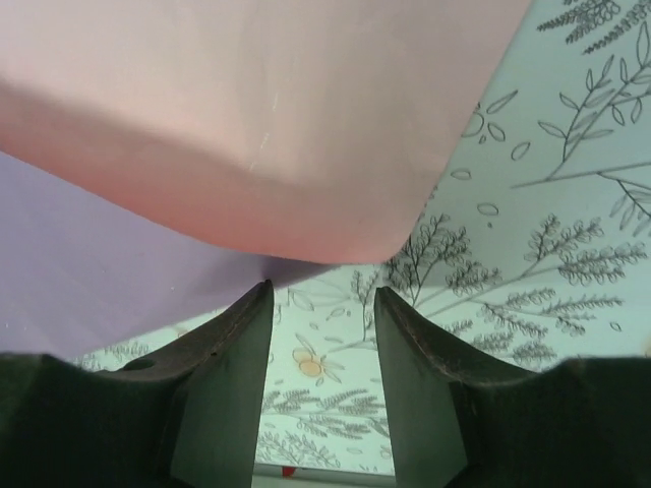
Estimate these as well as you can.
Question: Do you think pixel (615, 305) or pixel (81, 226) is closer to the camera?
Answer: pixel (615, 305)

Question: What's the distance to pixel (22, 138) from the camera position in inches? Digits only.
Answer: 6.2

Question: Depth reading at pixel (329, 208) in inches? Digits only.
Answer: 5.7

